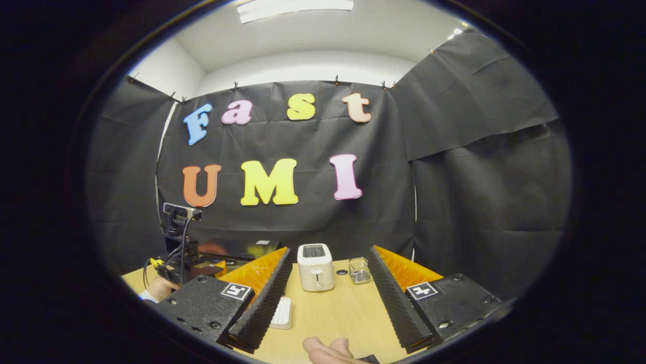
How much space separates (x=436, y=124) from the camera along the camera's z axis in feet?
2.167

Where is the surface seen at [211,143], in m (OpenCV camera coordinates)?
(-0.749, -0.301, 0.887)

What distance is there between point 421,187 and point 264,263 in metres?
0.976

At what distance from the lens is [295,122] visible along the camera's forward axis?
3.207 feet

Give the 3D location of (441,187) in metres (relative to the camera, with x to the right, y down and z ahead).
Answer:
(0.619, 0.028, 0.687)

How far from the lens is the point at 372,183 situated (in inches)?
37.37

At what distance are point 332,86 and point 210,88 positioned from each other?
3.379 ft

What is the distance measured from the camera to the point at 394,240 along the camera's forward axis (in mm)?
895

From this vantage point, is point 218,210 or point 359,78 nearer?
point 218,210

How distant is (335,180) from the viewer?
3.089 ft

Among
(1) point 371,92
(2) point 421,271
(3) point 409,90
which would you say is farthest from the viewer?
(1) point 371,92

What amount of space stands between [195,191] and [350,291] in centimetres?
105.8

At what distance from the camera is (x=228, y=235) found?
82.7 centimetres

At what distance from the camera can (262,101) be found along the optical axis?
3.164 ft

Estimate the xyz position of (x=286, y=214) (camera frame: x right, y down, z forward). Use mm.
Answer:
(-210, 207, 902)

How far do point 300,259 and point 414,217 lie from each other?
778mm

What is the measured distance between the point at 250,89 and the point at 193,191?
3.006ft

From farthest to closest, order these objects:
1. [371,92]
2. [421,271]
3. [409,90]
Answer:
[371,92], [409,90], [421,271]

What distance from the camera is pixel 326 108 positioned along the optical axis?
1.005m

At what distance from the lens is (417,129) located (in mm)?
822

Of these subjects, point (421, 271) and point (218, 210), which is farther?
point (218, 210)

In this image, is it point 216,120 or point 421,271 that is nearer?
point 421,271

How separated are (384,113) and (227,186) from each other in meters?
1.166
